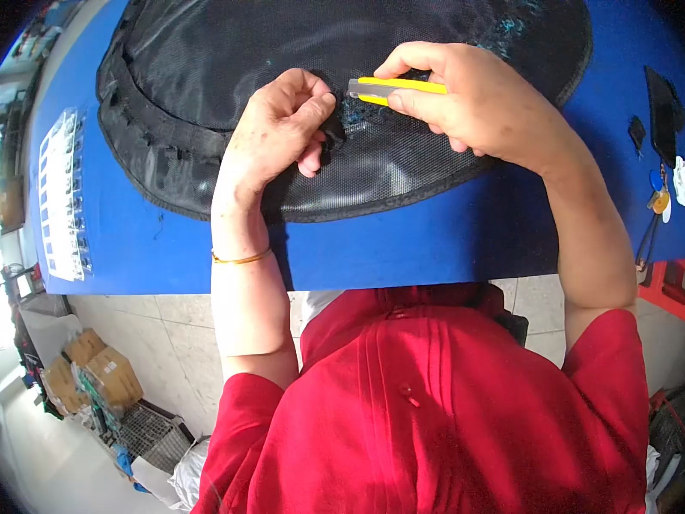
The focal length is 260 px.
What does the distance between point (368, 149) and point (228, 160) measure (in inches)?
5.17

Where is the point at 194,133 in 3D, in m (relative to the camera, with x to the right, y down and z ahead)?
(-0.189, -0.159, 0.268)

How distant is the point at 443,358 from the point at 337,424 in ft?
0.320

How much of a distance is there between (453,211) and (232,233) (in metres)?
0.211

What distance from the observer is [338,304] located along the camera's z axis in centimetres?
41.3

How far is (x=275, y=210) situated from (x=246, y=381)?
0.636 ft

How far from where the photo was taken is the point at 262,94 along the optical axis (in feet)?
0.586

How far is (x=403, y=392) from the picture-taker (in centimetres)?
17.4

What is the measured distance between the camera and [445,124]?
0.146 meters

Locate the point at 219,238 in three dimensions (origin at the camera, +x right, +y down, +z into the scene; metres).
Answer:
(-0.117, -0.018, 0.229)

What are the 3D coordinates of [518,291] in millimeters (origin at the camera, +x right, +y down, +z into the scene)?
(737, 139, 909)

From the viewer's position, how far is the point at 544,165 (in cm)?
11.6

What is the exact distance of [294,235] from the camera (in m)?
0.286

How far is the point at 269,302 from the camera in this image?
0.902ft

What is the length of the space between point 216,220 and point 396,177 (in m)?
0.174

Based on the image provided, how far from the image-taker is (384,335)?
0.221 metres

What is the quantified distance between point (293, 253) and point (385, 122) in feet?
0.563

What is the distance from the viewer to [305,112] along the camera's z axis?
0.196 m
